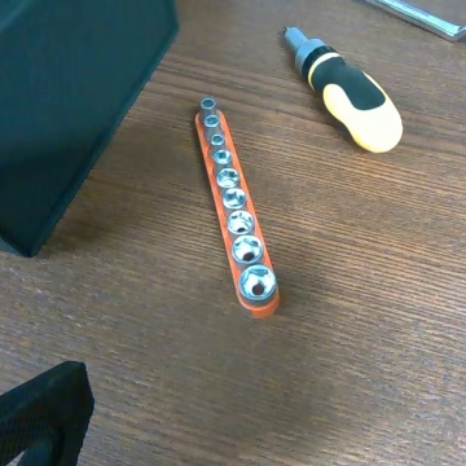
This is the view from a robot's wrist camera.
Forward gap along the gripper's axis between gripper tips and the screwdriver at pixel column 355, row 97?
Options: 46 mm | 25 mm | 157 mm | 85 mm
157 mm
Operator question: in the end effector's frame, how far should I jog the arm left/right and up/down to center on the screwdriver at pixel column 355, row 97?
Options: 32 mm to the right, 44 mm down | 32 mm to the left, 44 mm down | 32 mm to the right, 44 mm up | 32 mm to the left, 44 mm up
32 mm to the right, 44 mm up
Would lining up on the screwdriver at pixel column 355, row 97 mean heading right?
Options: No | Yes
Yes
